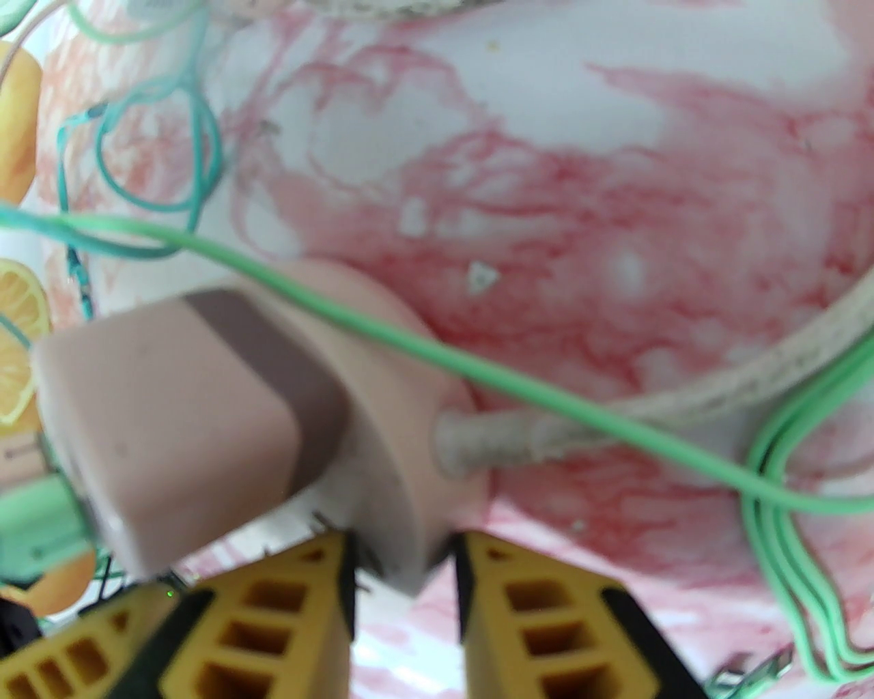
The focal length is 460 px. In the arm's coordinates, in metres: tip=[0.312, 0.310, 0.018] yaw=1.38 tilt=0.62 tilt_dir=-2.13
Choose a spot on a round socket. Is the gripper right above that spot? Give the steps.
Round socket: at (397, 423)
Spot straight below the gripper: (420, 557)
Offset right in the picture ≈ -0.003 m
Offset up in the picture ≈ 0.034 m
Picture right, in the arm's axes = (cos(yaw), sin(yaw)) = (cos(1.38), sin(1.38)) = (0.190, 0.982)
Picture up, in the arm's axes = (-sin(yaw), cos(yaw)) = (-0.982, 0.190)
Move = offset right × picture right + offset up × picture up = -0.003 × (0.190, 0.982) + 0.034 × (-0.982, 0.190) = (-0.034, 0.004) m
Target = tip + move = (0.312, 0.310) + (-0.034, 0.004) = (0.278, 0.314) m
Distance to move = √((-0.034)² + 0.004²) = 0.034 m
Lined up (within 0.02 m)? 0.034 ≥ 0.02, so no
